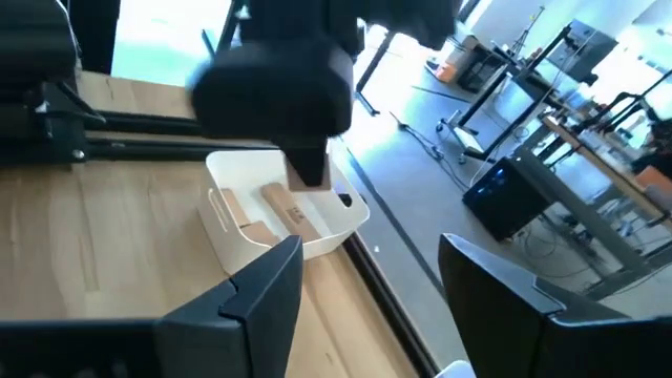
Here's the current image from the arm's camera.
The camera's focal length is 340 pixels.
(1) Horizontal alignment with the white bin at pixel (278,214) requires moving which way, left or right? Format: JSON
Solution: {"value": "left"}
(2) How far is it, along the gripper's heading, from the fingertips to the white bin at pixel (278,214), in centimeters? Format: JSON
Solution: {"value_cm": 36.1}
